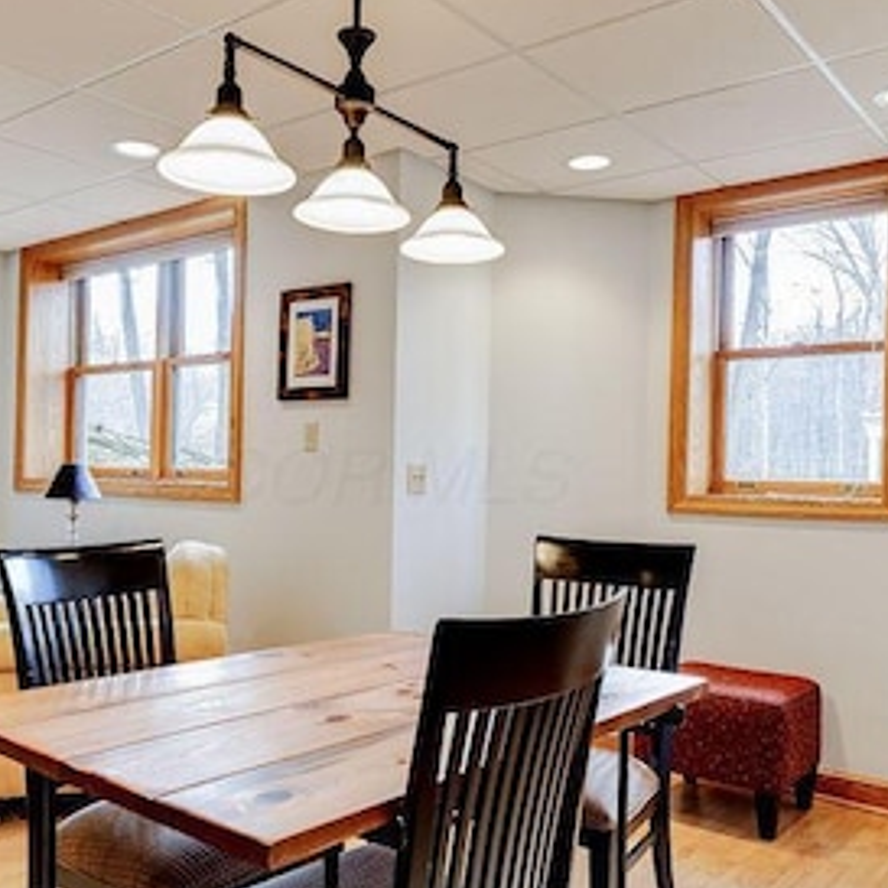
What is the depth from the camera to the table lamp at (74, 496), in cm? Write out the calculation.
Edges: (70, 460), (72, 544)
Actual span across the view ≈ 40.0 cm
Apparent span = sqrt((72 - 70)^2 + (544 - 460)^2) = 84 px
Focal length ≈ 980 px
Depth = focal length * actual span / apparent span = 980 * 40.0 / 84 = 466.7 cm
